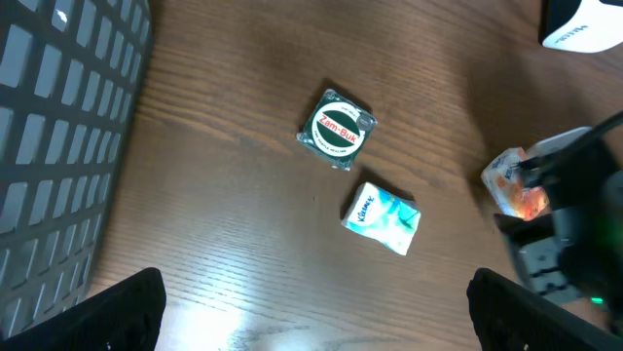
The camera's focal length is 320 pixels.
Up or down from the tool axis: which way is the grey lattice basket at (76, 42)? up
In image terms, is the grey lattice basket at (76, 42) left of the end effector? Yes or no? yes
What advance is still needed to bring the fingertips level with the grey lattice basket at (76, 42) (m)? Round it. 0.12
